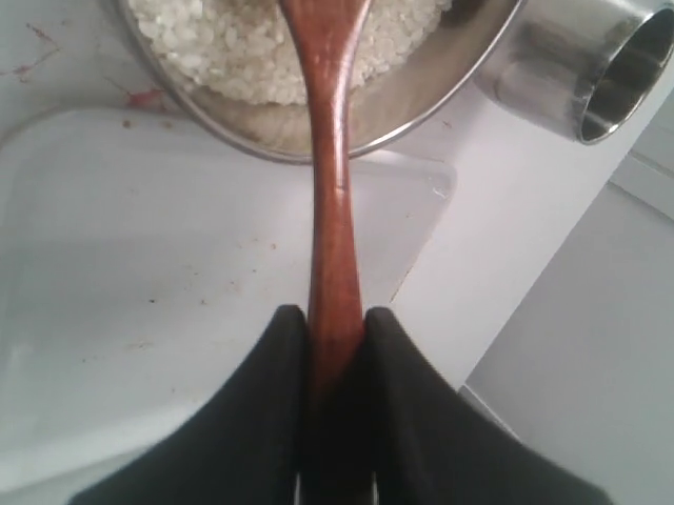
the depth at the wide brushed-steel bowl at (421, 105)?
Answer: roughly 7.1 inches
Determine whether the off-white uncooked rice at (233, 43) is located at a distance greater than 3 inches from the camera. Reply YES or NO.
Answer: YES
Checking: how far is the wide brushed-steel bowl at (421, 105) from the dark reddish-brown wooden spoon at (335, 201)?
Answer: roughly 3.4 inches
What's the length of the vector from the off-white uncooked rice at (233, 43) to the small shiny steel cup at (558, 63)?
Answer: roughly 6.4 inches
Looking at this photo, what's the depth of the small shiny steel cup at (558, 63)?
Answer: roughly 9.4 inches
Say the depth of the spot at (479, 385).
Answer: roughly 48.6 inches
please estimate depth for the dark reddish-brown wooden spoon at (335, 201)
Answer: roughly 4.3 inches
